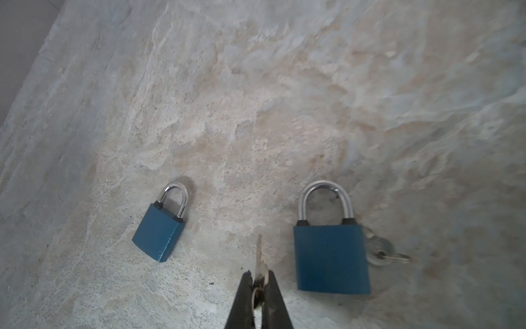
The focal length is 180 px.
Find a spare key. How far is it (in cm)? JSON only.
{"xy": [379, 249], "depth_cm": 12.7}
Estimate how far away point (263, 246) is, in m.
0.147
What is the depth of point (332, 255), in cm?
12.0
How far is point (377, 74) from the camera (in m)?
0.156
